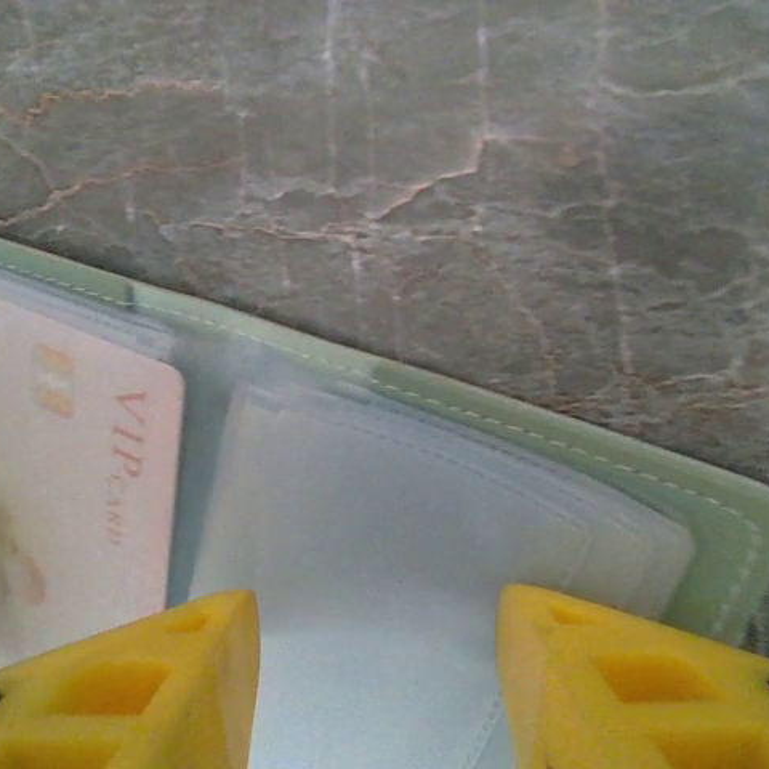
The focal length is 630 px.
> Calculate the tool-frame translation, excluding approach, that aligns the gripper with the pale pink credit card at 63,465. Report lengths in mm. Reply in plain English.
The in-plane displacement between the gripper axis and the pale pink credit card at 63,465 amounts to 57 millimeters left and 9 millimeters up.
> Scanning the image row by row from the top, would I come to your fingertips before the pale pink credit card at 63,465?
No.
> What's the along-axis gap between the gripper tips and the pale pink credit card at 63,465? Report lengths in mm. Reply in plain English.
Measured along the approach axis, the fingertips are short of the pale pink credit card at 63,465 by 27 millimeters.
